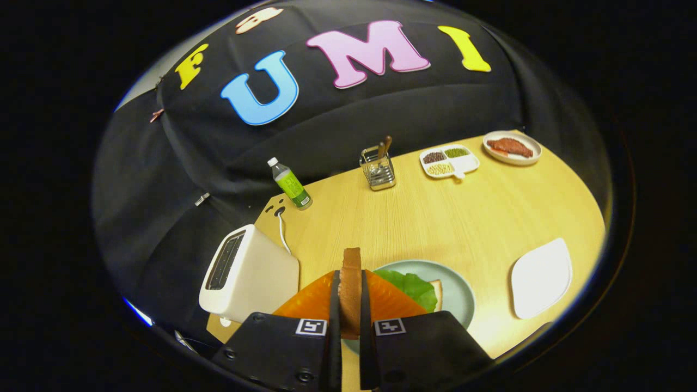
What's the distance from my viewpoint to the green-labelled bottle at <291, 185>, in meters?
It's 0.52 m away.
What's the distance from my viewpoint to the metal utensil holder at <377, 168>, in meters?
It's 0.46 m away.
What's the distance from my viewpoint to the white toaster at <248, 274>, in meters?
It's 0.20 m away.
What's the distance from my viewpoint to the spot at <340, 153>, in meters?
It's 0.64 m away.
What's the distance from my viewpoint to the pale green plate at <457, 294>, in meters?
It's 0.19 m away.
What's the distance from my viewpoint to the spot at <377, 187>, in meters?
It's 0.47 m away.
